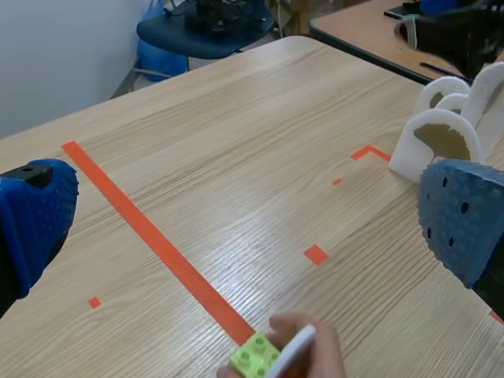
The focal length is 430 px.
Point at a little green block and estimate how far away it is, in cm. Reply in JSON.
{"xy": [253, 357], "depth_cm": 30.6}
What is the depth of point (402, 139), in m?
0.490
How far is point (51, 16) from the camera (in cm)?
137.2
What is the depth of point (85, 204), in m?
0.458
